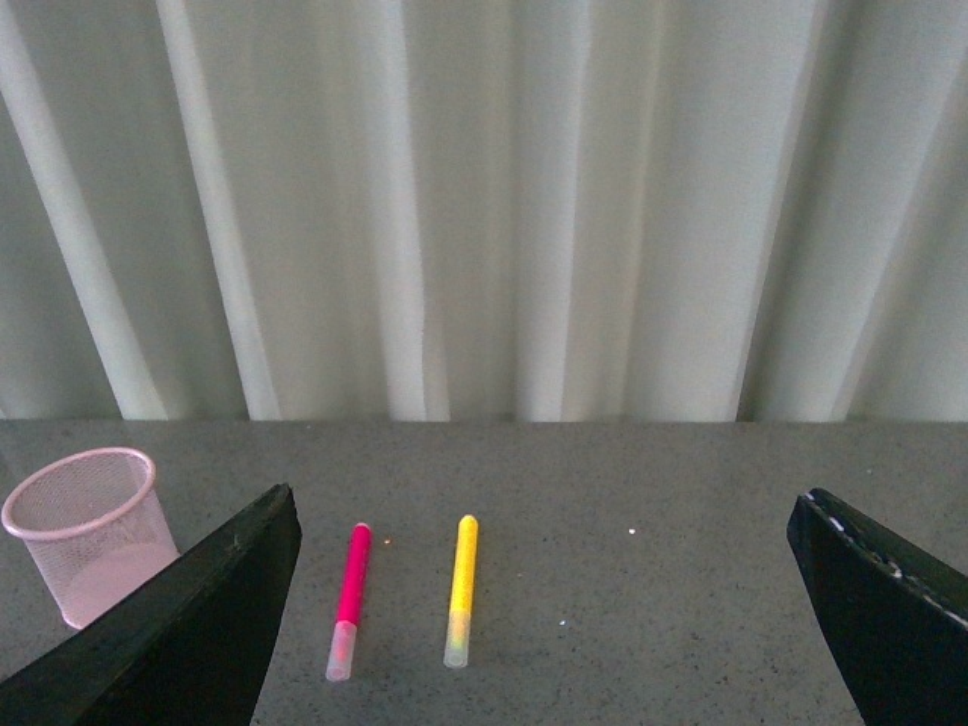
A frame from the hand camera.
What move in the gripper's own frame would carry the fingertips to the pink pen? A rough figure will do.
left by 10 cm, down by 28 cm and forward by 21 cm
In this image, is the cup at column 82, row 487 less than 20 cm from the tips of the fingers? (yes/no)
no
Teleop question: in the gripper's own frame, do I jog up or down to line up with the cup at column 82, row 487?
down
